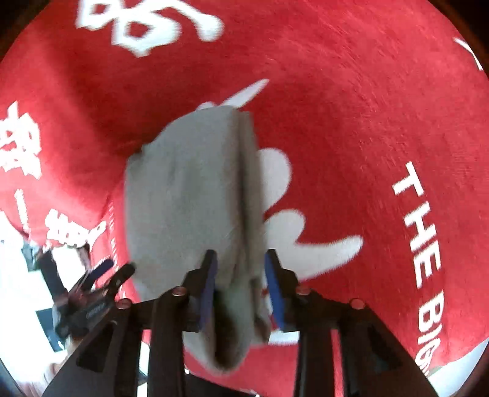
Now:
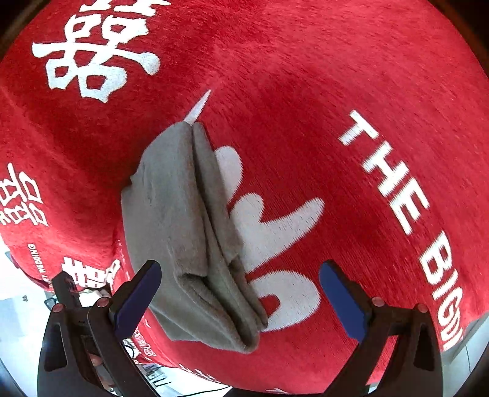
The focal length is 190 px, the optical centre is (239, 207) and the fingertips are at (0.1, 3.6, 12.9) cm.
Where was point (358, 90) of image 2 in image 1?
[417, 142]
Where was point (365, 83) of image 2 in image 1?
[425, 138]
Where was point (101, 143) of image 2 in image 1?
[122, 103]
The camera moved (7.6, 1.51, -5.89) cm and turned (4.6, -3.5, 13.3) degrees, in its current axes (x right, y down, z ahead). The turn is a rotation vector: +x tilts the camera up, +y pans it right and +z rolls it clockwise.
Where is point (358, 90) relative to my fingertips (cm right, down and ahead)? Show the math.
Match in image 1: (417, 142)
Lens distortion: too large to triangulate
Depth by eye ≈ 11.7 cm
Right of the camera ≈ 10.3 cm
Down from the camera ≈ -10.2 cm
Offset = (right, down, depth) - fingertips = (10.3, -10.2, 11.7) - (0.1, 3.6, 12.9) = (10.2, -13.8, -1.2) cm
Would the fingertips close on that exact spot? no
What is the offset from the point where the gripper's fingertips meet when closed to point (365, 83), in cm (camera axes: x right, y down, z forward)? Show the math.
Match in image 1: (425, 138)
Lens distortion: too large to triangulate
Depth by eye ≈ 11.2 cm
Right of the camera ≈ 11.1 cm
Down from the camera ≈ -11.0 cm
Offset = (right, down, depth) - fingertips = (11.1, -11.0, 11.2) - (0.1, 3.6, 12.9) = (11.0, -14.6, -1.7) cm
Would the fingertips close on that exact spot? no
